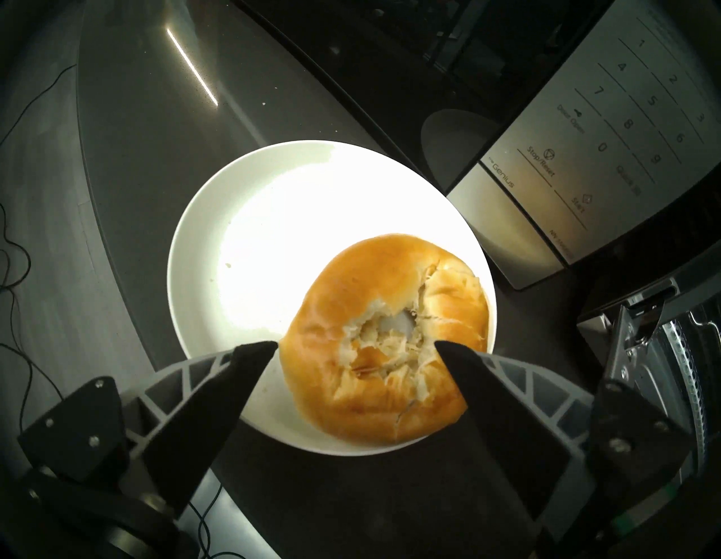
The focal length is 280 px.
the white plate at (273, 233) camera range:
159 millimetres
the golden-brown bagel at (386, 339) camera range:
118 millimetres
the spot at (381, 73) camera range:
188 millimetres
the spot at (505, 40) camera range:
119 millimetres
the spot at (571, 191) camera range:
131 millimetres
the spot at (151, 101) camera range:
177 millimetres
